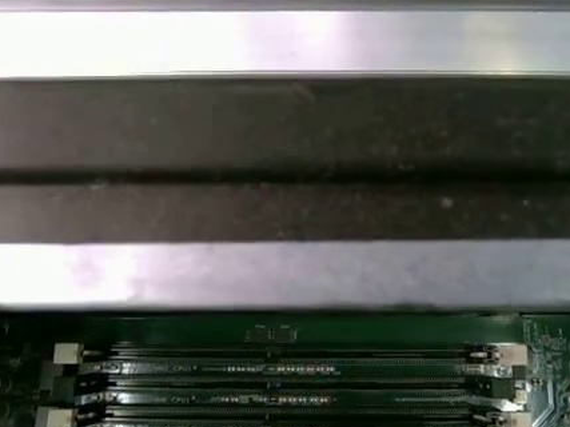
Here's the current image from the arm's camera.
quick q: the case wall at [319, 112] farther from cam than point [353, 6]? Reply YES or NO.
NO
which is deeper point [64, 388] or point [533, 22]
Point [533, 22]
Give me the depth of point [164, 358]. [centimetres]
18.4 centimeters
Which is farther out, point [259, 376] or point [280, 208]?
Point [259, 376]
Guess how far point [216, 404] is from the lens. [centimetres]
17.8 centimeters
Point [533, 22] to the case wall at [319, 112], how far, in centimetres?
23.3 centimeters
